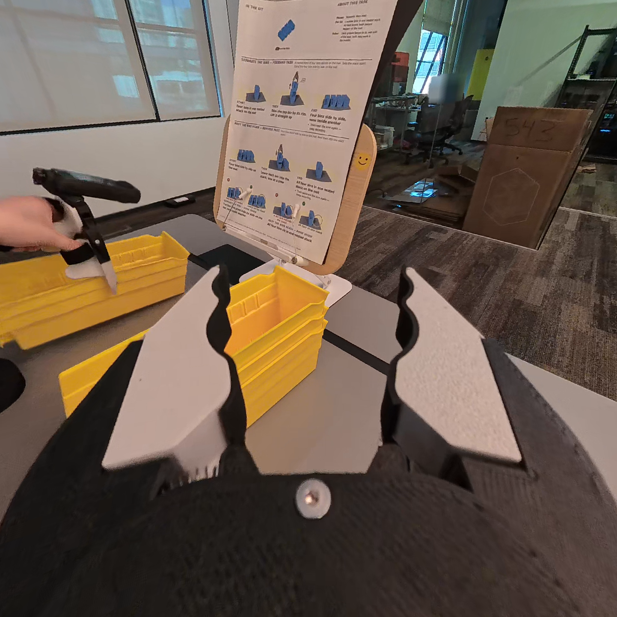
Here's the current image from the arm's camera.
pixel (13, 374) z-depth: 0.48 metres
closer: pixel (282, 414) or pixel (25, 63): pixel (282, 414)
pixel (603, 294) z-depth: 1.85 metres
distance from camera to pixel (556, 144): 1.89 metres
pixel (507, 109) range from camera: 1.97 metres
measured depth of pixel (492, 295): 1.85 metres
